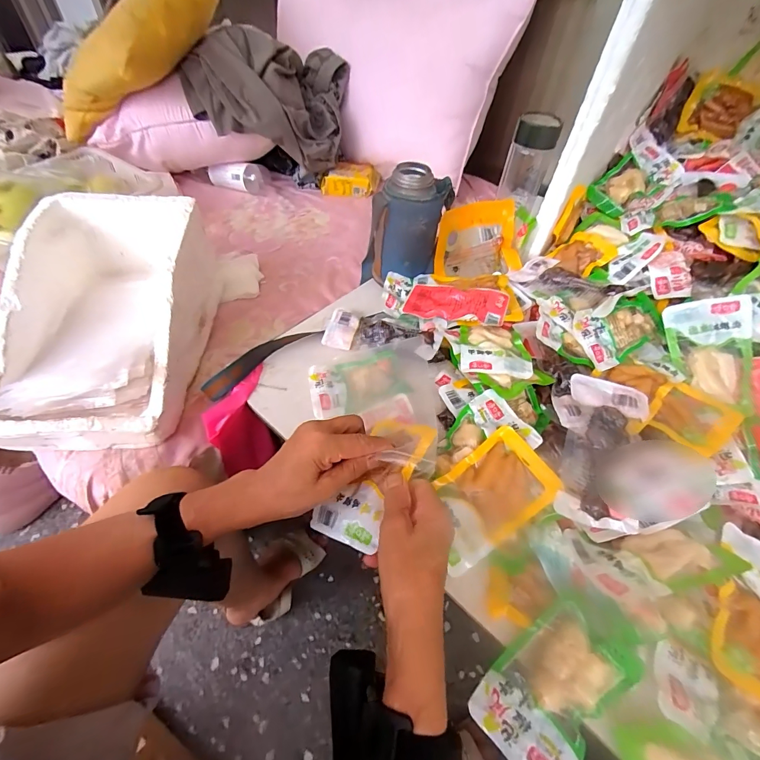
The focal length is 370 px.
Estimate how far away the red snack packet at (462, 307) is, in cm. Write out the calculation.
Edge pixels: (406, 299), (507, 310)
True span ≈ 14.2 cm
Span in pixels = √((507 − 406)² + (310 − 299)²) = 102 px
Depth = focal length × true span / span in pixels = 370 × 14.2 / 102 = 51.5 cm
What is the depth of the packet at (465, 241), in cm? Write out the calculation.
Edge pixels: (433, 261), (521, 261)
True span ≈ 13.7 cm
Span in pixels = 521 − 433 = 88 px
Depth = focal length × true span / span in pixels = 370 × 13.7 / 88 = 57.6 cm
